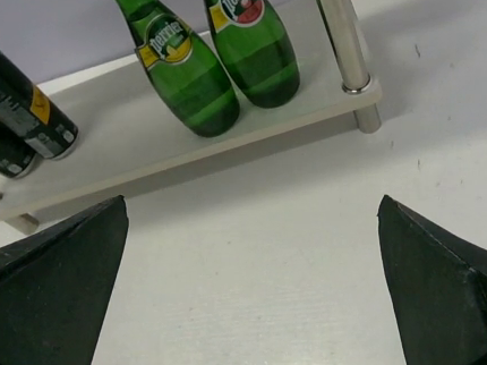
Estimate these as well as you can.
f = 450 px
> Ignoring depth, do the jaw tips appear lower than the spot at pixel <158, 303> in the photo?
No.
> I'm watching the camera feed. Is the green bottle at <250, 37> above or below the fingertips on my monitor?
The green bottle at <250, 37> appears above the fingertips in the photo.
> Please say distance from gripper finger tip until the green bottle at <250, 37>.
It's 0.270 m.
